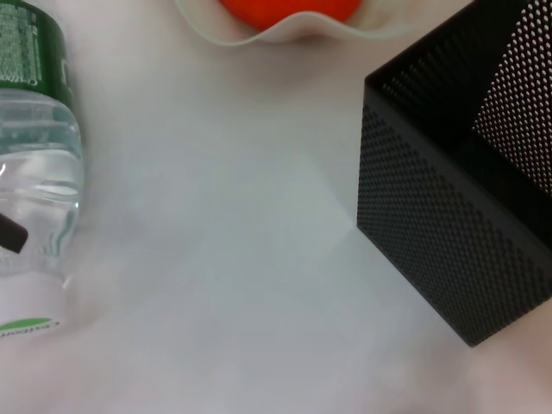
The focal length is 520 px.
Question: How much distance separates the camera from point [353, 269]? (Unit: cm) Reply in plain English.
Answer: From the lens, point [353, 269] is about 23.1 cm away.

Question: How much distance separates the camera from point [499, 183]? (Unit: cm) Reply in plain English.
Answer: From the lens, point [499, 183] is about 23.4 cm away.

Question: How much distance separates the camera from point [255, 246]? (Unit: cm) Reply in plain English.
Answer: From the lens, point [255, 246] is about 24.1 cm away.

Question: How much distance separates the camera from point [279, 244]? (Unit: cm) Reply in plain English.
Answer: From the lens, point [279, 244] is about 24.0 cm away.

Question: How much distance separates the camera from point [207, 231]? (Unit: cm) Reply in plain English.
Answer: From the lens, point [207, 231] is about 24.7 cm away.

Question: How much distance separates the camera from point [172, 254]? (Unit: cm) Reply in plain English.
Answer: From the lens, point [172, 254] is about 24.5 cm away.

